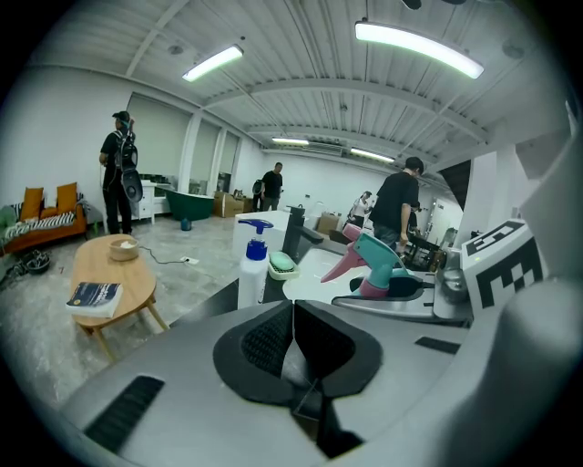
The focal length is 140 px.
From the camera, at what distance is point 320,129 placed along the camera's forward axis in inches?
118.37

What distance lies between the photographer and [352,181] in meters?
4.01

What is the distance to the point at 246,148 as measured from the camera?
4046mm

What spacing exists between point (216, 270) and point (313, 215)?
3.48 m

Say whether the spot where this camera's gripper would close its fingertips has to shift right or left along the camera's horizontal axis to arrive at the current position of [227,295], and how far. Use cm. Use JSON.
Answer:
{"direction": "left", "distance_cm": 14.0}

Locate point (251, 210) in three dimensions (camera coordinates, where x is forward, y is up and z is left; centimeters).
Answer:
(433.0, 74.9, 131.8)

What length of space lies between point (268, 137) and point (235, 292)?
16.517ft

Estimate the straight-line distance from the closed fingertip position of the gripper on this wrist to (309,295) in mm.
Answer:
236

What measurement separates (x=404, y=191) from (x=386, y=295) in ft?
4.28

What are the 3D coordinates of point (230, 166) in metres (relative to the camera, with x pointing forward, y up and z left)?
(3.971, 2.167, 2.020)

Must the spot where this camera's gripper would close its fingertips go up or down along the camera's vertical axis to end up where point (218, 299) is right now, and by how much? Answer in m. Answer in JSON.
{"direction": "down", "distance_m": 0.075}

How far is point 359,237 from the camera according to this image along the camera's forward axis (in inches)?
4.99

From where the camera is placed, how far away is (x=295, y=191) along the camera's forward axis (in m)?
4.68

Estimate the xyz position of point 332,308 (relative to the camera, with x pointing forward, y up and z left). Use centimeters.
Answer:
(8.7, -5.3, -2.8)

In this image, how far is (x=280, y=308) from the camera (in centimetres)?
8.8

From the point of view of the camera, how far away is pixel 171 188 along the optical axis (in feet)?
8.41

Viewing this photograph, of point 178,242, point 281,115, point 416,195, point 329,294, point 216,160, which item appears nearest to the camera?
point 329,294

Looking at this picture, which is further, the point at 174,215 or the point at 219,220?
the point at 219,220

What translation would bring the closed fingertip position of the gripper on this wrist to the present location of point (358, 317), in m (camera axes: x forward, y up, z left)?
(-0.041, 0.003, -0.031)

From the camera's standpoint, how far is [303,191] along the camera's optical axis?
4.59 meters

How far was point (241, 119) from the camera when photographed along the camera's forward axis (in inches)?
122.38

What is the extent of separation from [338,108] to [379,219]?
2.47 metres

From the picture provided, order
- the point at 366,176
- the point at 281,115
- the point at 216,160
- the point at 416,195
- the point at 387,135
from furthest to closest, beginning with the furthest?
the point at 366,176, the point at 216,160, the point at 281,115, the point at 387,135, the point at 416,195

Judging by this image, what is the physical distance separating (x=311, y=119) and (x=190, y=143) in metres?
2.95

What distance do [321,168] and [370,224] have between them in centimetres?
244.2

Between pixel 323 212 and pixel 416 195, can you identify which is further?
pixel 323 212

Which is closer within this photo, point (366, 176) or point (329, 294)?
point (329, 294)
